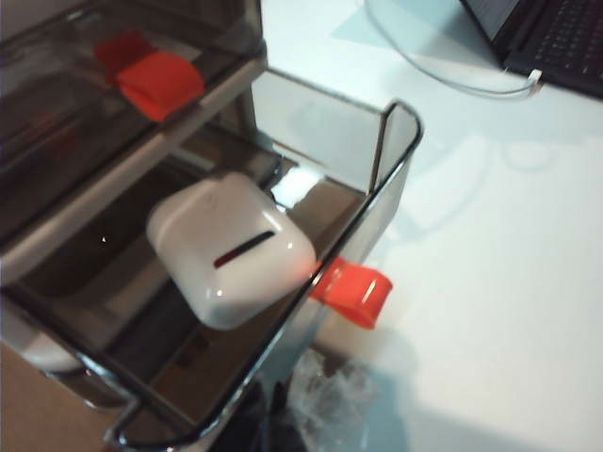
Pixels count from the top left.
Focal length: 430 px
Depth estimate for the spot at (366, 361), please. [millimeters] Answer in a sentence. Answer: In this image, the depth of the spot at (366, 361) is roughly 292 millimeters.
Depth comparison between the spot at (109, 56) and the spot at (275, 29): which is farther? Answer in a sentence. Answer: Comparing how far the spot at (109, 56) and the spot at (275, 29) are from the camera, the farther is the spot at (275, 29).
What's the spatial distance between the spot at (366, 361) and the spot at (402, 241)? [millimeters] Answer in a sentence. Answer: The distance of the spot at (366, 361) from the spot at (402, 241) is about 108 millimeters.
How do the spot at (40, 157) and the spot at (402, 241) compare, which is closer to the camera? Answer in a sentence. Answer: Of the spot at (40, 157) and the spot at (402, 241), the shallower in depth is the spot at (40, 157).
